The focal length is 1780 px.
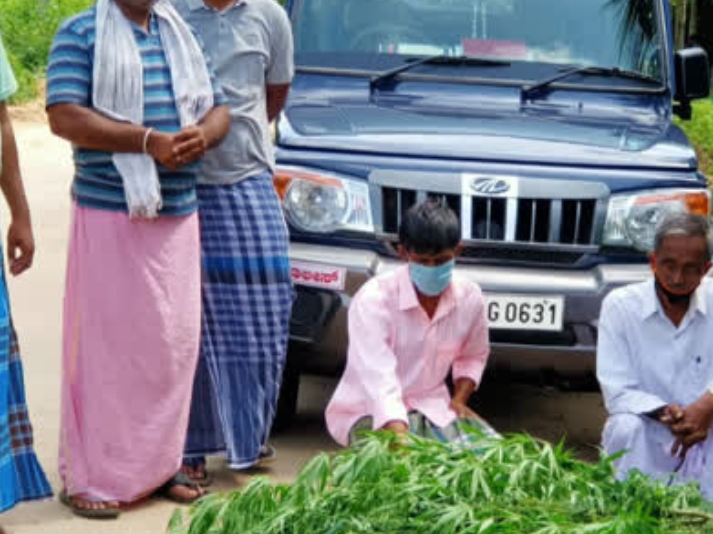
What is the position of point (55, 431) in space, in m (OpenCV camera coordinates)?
(-1.31, 0.72, 7.85)

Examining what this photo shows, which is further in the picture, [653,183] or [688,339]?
[653,183]

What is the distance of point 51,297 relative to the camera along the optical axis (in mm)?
11012

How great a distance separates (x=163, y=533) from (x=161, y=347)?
0.67 m

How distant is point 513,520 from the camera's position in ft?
14.7

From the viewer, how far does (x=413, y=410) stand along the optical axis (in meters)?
6.35

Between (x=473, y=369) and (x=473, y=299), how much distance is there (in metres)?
0.25

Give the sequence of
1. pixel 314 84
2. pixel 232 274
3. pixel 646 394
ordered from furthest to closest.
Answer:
pixel 314 84 > pixel 232 274 > pixel 646 394

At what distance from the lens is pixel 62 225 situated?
1419 centimetres

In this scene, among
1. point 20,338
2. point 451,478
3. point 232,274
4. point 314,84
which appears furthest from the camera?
point 20,338

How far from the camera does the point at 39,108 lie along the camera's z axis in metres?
23.9

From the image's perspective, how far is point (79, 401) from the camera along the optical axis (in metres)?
6.43

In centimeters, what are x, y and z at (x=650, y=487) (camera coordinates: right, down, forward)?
(79, 59, 479)

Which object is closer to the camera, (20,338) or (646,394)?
(646,394)

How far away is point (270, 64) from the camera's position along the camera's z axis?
7.03 metres

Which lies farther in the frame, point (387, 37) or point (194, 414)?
point (387, 37)

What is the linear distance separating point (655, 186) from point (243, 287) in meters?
1.74

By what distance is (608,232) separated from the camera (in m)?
7.18

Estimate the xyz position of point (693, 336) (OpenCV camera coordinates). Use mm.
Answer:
(1124, 231, 5918)

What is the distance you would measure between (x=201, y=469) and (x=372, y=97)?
2047mm

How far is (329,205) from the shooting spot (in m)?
7.24

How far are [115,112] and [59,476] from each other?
1.47 m

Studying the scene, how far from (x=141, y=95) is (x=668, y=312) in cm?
201
